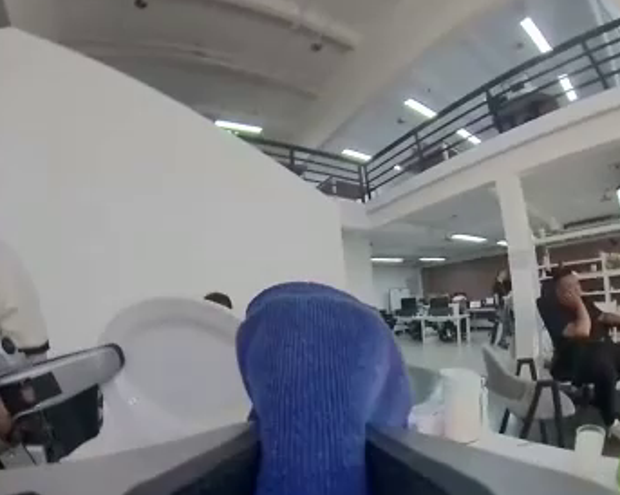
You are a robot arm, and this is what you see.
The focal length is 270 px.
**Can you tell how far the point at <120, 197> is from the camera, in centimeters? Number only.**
163.2

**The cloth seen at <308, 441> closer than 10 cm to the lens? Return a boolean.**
true

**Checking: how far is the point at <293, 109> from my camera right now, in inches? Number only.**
265.1

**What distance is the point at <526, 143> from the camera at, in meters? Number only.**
2.479

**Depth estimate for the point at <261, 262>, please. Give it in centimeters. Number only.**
206.6

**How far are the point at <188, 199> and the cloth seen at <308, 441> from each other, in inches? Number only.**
80.8

